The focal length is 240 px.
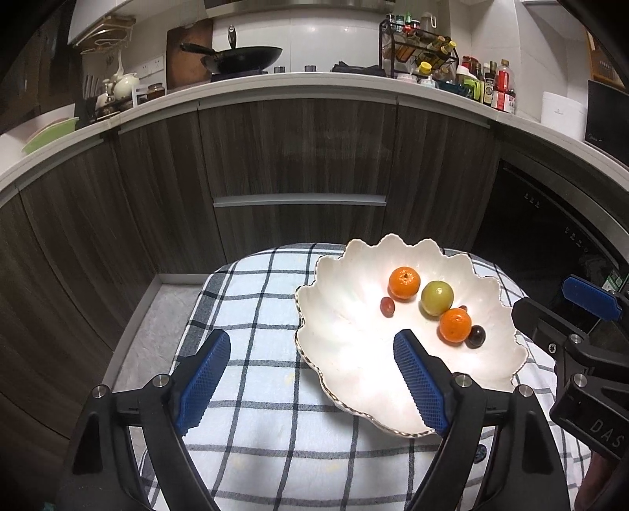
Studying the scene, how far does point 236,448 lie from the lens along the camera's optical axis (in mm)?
182

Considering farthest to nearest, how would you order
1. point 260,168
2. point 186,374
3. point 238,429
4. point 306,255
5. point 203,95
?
point 260,168 → point 203,95 → point 306,255 → point 238,429 → point 186,374

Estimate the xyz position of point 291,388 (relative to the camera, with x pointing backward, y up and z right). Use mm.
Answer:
(-240, -132, -22)

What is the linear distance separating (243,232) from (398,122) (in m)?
0.637

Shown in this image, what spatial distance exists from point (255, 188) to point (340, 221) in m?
0.306

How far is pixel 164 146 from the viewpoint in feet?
2.017

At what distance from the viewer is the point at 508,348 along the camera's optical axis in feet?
0.689

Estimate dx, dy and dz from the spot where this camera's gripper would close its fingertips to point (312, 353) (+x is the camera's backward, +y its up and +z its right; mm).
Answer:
(-93, -48, 1)

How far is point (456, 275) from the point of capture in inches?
12.46

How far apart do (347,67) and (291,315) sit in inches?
34.00

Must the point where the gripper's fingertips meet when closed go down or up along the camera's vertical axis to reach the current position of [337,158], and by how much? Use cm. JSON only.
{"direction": "up", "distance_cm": 36.6}

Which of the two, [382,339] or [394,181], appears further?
[394,181]

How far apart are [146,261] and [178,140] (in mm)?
562

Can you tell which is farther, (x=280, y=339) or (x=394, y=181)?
(x=394, y=181)

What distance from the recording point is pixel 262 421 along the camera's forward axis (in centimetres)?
20.9

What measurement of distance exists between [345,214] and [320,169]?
0.586ft

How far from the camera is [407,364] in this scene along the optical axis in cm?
9.6

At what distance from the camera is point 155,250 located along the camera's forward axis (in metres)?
0.890

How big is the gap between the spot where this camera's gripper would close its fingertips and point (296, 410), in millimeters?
146

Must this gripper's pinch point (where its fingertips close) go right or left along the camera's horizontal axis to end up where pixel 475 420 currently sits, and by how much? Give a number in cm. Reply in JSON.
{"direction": "right", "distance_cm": 5.0}

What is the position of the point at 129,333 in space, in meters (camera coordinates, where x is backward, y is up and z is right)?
(-0.755, -0.268, -0.742)

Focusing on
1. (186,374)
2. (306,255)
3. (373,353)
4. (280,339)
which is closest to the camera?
(186,374)

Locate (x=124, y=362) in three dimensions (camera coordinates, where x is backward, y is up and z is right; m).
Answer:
(-0.693, -0.377, -0.745)

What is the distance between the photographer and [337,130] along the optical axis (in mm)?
619

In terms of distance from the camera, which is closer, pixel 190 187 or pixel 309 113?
pixel 309 113

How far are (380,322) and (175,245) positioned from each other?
880mm

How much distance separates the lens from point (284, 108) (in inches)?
22.60
